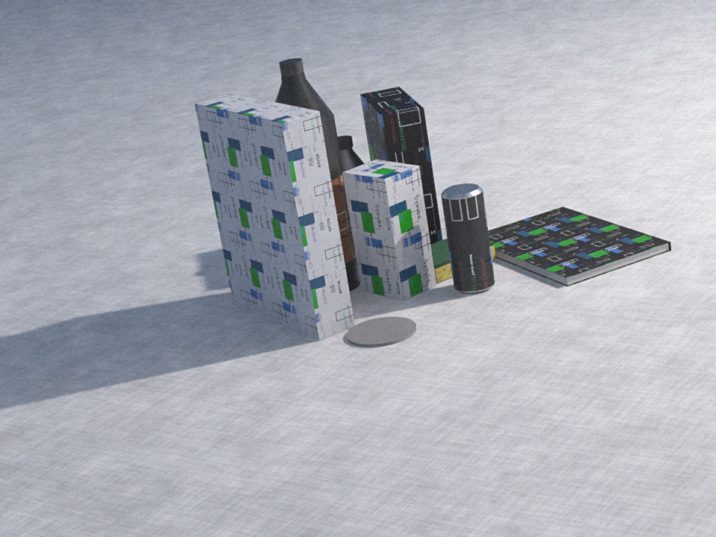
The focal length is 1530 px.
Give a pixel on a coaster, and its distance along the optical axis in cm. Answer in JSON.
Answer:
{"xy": [381, 332], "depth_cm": 186.9}

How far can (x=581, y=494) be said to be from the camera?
1.420 metres

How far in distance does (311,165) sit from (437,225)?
339mm

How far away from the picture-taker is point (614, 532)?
53.01 inches

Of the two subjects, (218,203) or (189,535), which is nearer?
(189,535)

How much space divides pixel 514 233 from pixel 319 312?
1.223 feet

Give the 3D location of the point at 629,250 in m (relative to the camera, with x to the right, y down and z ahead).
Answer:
(0.352, -0.024, 1.983)

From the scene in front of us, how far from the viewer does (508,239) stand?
2096 mm

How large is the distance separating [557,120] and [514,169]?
0.287 meters

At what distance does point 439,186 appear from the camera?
243.0 cm

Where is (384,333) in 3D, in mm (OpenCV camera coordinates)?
(32, 79, 1863)

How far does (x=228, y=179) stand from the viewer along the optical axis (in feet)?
6.413

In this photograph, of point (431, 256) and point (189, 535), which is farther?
point (431, 256)

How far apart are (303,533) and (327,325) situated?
48.9 centimetres

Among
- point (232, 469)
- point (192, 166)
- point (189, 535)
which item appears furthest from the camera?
point (192, 166)

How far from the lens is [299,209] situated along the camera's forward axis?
72.10 inches

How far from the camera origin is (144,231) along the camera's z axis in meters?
2.447

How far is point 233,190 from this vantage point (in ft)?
6.405
